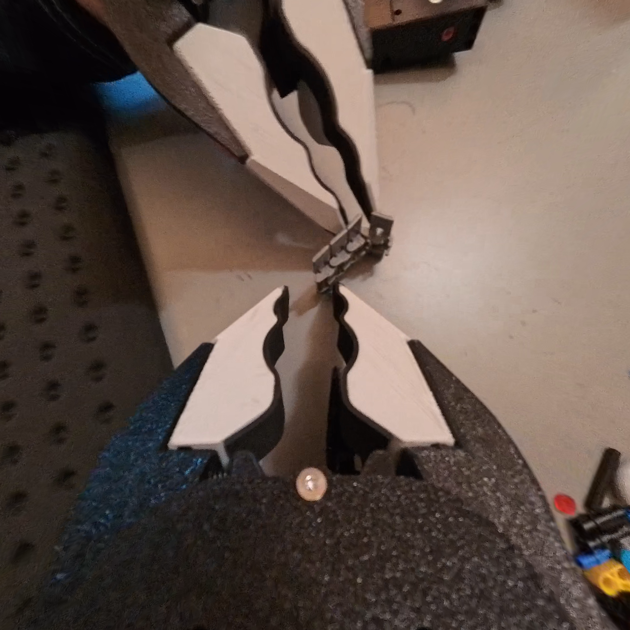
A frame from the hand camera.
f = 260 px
[INFO] depth order the spot at (209, 397) vs the spot at (604, 540) - farther: the spot at (604, 540)
[INFO] depth order the spot at (319, 237) vs the spot at (328, 399) - farther: the spot at (319, 237)
[INFO] depth order the spot at (22, 165) vs the spot at (41, 359) - farther: the spot at (22, 165)
[INFO] the spot at (547, 385) camera range: 14 centimetres
[INFO] the spot at (328, 399) distance from the spot at (547, 385): 12 centimetres
[INFO] distance the spot at (319, 237) to the spot at (22, 165): 19 centimetres
[INFO] measured distance the spot at (209, 397) to the spot at (604, 540): 18 centimetres
